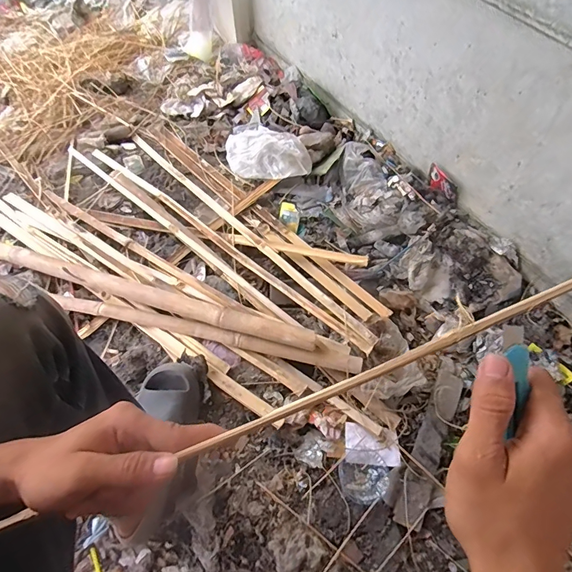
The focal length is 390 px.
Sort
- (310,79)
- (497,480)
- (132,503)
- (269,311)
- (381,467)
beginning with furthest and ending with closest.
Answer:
1. (310,79)
2. (269,311)
3. (381,467)
4. (132,503)
5. (497,480)

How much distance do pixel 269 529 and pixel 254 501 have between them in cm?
5.0

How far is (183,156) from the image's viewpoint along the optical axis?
1.092 m

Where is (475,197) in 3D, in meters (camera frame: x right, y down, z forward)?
(0.426, -0.200, 0.880)

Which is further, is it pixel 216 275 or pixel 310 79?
pixel 310 79

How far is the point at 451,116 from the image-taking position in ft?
2.689

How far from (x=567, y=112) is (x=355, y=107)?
534 millimetres

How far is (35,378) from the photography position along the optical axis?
35.0cm

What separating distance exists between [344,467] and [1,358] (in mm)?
582

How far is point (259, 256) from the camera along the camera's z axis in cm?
93.4

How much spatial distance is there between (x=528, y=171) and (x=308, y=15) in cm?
70.1

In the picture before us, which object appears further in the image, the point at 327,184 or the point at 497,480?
the point at 327,184

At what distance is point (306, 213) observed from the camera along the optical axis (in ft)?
3.307

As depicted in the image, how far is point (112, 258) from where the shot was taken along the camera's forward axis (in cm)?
90.0

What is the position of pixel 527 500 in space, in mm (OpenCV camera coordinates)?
(134, 119, 217)

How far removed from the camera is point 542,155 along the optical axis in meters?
0.706

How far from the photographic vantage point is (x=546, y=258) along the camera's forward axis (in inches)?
31.42

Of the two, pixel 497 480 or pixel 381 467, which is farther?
pixel 381 467

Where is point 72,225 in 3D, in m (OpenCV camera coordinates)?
(-0.516, -0.147, 0.945)

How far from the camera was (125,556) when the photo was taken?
67.3 centimetres

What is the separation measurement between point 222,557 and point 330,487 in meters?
0.215

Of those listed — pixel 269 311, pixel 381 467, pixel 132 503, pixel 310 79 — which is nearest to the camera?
pixel 132 503

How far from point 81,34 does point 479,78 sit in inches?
50.07
